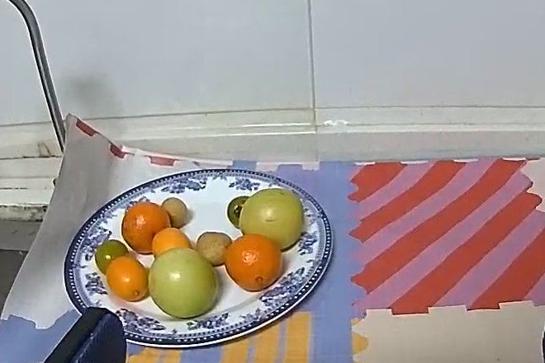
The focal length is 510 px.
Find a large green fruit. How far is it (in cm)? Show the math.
Location: (182, 279)
Endpoints: (183, 247), (183, 318)
Apparent size = 318 − 247 = 71 px
True size ≈ 4.8 cm
Distance from the camera = focal length × true size ÷ apparent size = 510 × 4.8 ÷ 71 = 34.5 cm
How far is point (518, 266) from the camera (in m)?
0.372
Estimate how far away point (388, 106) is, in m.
0.486
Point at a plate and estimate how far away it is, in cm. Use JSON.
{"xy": [237, 313], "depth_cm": 33.0}
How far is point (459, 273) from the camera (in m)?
0.370
